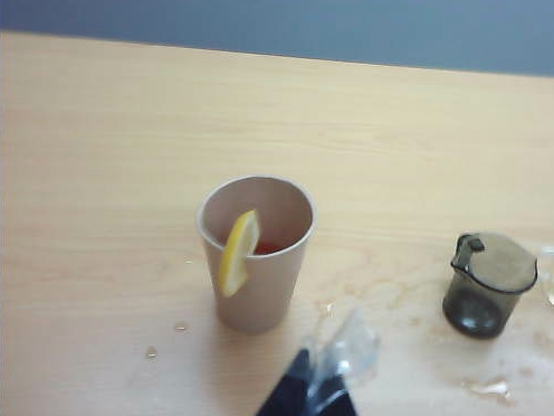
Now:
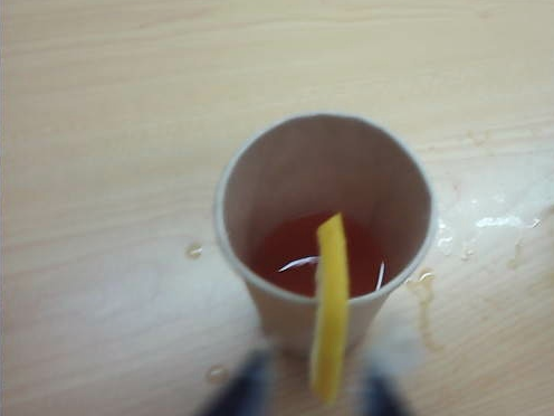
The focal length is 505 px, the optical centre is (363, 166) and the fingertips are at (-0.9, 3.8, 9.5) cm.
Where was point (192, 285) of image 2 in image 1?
[181, 278]
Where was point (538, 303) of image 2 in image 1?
[399, 332]
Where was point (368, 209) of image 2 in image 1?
[288, 234]
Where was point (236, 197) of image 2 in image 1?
[213, 211]
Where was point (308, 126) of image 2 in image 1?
[263, 183]
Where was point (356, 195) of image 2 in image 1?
[283, 226]
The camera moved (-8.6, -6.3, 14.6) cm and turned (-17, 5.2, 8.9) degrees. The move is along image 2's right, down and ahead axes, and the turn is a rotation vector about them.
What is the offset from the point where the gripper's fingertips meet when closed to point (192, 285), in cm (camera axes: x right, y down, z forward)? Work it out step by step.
In image 1: (181, 278)
Lens distortion: small
Without the rotation = (181, 278) rotated by (17, -5.2, -8.9) degrees = (142, 159)
Shift in y = 159 - 285 = -126 px
Pixels from centre = 159 - 166 = -7 px
Depth = (focal length · move down - pixels from centre · move ahead) / shift = (505 · (-6.3) - (-7) · 14.6) / (-126) = (-3181.5 - (-102.2)) / (-126) = -3079.3 / (-126) = 24.4 cm
Right of the camera = (x - centre x) · depth / focal length = (192 - 363) · 24.4 / 505 = -8.3 cm
Down from the camera = (y - centre y) · depth / focal length = (285 - 166) · 24.4 / 505 = 5.7 cm
From the fingertips = (right, down, depth) - fingertips = (-8.3, 5.7, 24.4) - (-0.9, 3.8, 9.5) = (-7.4, 1.9, 14.9) cm
If I closed now, would that point be between the fingertips? no
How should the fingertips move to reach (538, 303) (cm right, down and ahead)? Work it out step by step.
In image 1: (399, 332)
Lens distortion: small
Without the rotation = (399, 332) rotated by (17, -5.2, -8.9) degrees = (365, 173)
Shift in x = 365 - 538 = -173 px
Pixels from centre = 365 - 363 = 2 px
Depth = (focal length · move right - pixels from centre · move ahead) / shift = (505 · (-8.6) - 2 · 14.6) / (-173) = (-4343 - 29.2) / (-173) = -4372.2 / (-173) = 25.3 cm
Right of the camera = (x - centre x) · depth / focal length = (538 - 363) · 25.3 / 505 = 8.8 cm
Down from the camera = (y - centre y) · depth / focal length = (303 - 166) · 25.3 / 505 = 6.9 cm
From the fingertips = (right, down, depth) - fingertips = (8.8, 6.9, 25.3) - (-0.9, 3.8, 9.5) = (9.7, 3.1, 15.8) cm
If I closed now, would that point be between the fingertips? no
